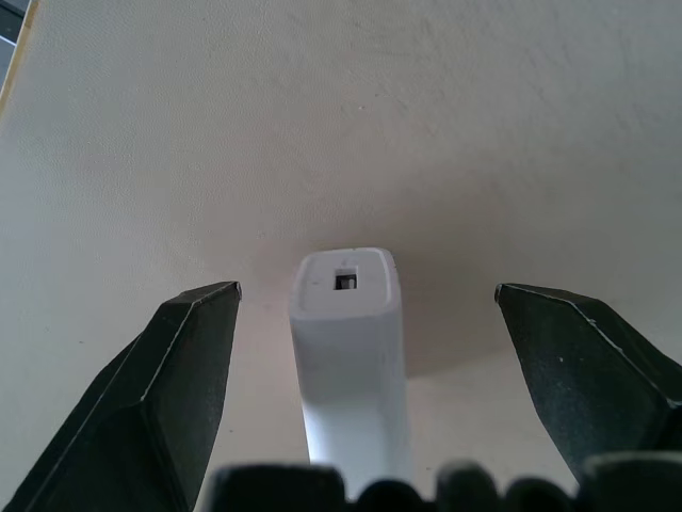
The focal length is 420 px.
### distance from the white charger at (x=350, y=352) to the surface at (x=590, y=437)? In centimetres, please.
Looks like 4.4 centimetres.

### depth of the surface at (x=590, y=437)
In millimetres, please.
70 millimetres or so.

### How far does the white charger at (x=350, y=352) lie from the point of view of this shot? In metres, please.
I'd say 0.083 metres.

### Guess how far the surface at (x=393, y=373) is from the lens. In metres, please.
It's about 0.084 metres away.

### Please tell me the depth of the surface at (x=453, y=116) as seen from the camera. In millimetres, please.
101 millimetres from the camera.

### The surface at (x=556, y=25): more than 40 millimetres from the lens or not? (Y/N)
Y.

